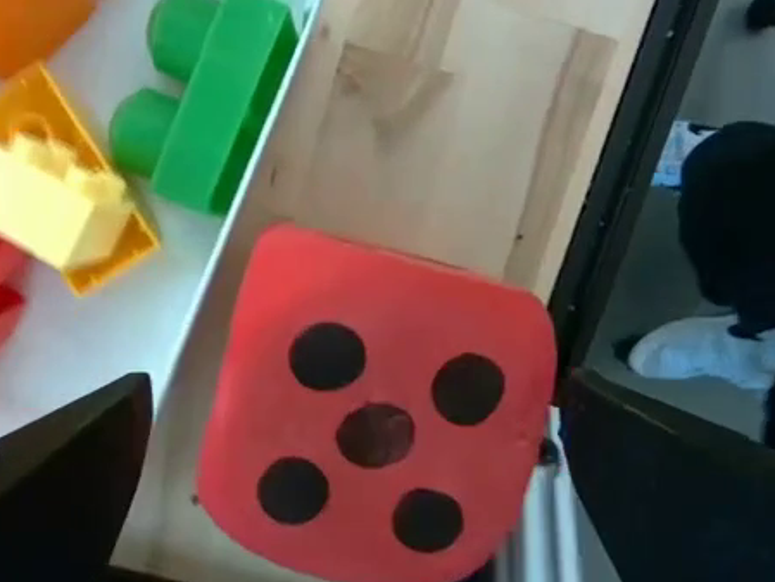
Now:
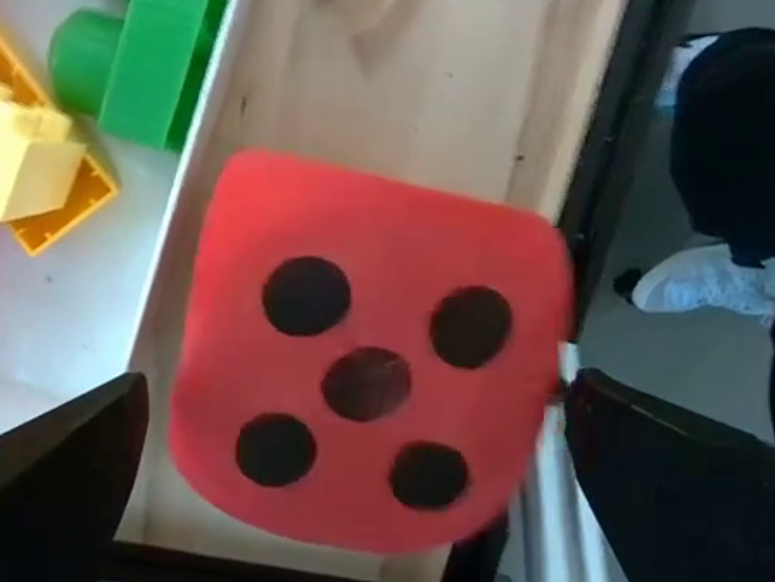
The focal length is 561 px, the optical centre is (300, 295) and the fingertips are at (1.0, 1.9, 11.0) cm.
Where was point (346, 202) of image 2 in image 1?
[364, 279]
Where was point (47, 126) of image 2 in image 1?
[108, 188]
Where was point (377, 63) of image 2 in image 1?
[395, 148]
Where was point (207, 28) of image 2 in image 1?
[254, 111]
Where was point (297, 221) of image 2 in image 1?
[323, 291]
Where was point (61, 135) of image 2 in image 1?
[118, 196]
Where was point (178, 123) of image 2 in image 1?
[221, 192]
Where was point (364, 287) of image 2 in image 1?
[378, 351]
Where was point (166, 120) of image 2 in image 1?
[209, 187]
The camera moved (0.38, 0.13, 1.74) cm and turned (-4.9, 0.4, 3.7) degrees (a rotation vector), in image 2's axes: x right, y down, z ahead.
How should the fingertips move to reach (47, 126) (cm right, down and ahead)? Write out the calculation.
Match in image 1: (108, 188)
Lens distortion: small
With the camera's turn undone = (108, 188) rotated by (4.9, -0.4, -3.7) degrees = (92, 150)
Shift in x = 92 − 47 = 45 px
Pixels from centre = 92 − 300 = -208 px
Depth = (focal length × move right − pixels from centre × move ahead) ÷ shift = (561 × 0.38 − (-208) × 1.74) ÷ 45 = (213.18 − (-361.92)) ÷ 45 = 575.1 ÷ 45 = 12.8 cm
Right of the camera = (x − centre x) × depth ÷ focal length = (47 − 300) × 12.8 ÷ 561 = -5.8 cm
Down from the camera = (y − centre y) × depth ÷ focal length = (126 − 295) × 12.8 ÷ 561 = -3.9 cm
Offset = (right, down, depth) − fingertips = (-5.8, -3.9, 12.8) − (1.0, 1.9, 11.0) = (-6.8, -5.8, 1.8) cm
Between the fingers? no
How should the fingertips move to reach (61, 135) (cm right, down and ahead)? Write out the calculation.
Match in image 1: (118, 196)
Lens distortion: small
With the camera's turn undone = (118, 196) rotated by (4.9, -0.4, -3.7) degrees = (103, 158)
Shift in x = 103 − 61 = 42 px
Pixels from centre = 103 − 300 = -197 px
Depth = (focal length × move right − pixels from centre × move ahead) ÷ shift = (561 × 0.38 − (-197) × 1.74) ÷ 42 = (213.18 − (-342.78)) ÷ 42 = 555.96 ÷ 42 = 13.2 cm
Right of the camera = (x − centre x) × depth ÷ focal length = (61 − 300) × 13.2 ÷ 561 = -5.6 cm
Down from the camera = (y − centre y) × depth ÷ focal length = (135 − 295) × 13.2 ÷ 561 = -3.8 cm
Offset = (right, down, depth) − fingertips = (-5.6, -3.8, 13.2) − (1.0, 1.9, 11.0) = (-6.6, -5.7, 2.2) cm
Between the fingers? no
